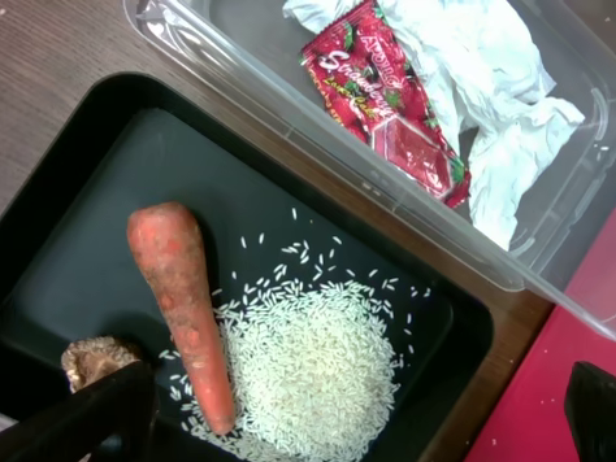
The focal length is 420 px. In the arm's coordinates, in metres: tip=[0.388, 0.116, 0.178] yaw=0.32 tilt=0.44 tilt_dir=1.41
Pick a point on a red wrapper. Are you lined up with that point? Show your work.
Red wrapper: pixel (356, 64)
Spot straight below the gripper: (301, 266)
Gap right in the picture ≈ 0.031 m
Gap up in the picture ≈ 0.126 m
Picture right, in the arm's axes = (cos(yaw), sin(yaw)) = (cos(0.32), sin(0.32)) = (0.949, 0.315)
Picture up, in the arm's axes = (-sin(yaw), cos(yaw)) = (-0.315, 0.949)
Move = gap right × picture right + gap up × picture up = 0.031 × (0.949, 0.315) + 0.126 × (-0.315, 0.949) = (-0.010, 0.129) m
Target = tip + move = (0.388, 0.116) + (-0.010, 0.129) = (0.378, 0.245) m
Distance to move = √((-0.010)² + 0.129²) = 0.129 m
Lined up (within 0.02 m)? 0.129 ≥ 0.02, so no
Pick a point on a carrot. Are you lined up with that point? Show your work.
Carrot: pixel (163, 229)
Spot straight below the gripper: (301, 266)
Gap right in the picture ≈ -0.076 m
Gap up in the picture ≈ 0.026 m
Picture right, in the arm's axes = (cos(yaw), sin(yaw)) = (cos(0.32), sin(0.32)) = (0.949, 0.315)
Picture up, in the arm's axes = (-sin(yaw), cos(yaw)) = (-0.315, 0.949)
Move = gap right × picture right + gap up × picture up = -0.076 × (0.949, 0.315) + 0.026 × (-0.315, 0.949) = (-0.080, 0.001) m
Target = tip + move = (0.388, 0.116) + (-0.080, 0.001) = (0.308, 0.117) m
Distance to move = √((-0.080)² + 0.001²) = 0.080 m
Lined up (within 0.02 m)? 0.080 ≥ 0.02, so no
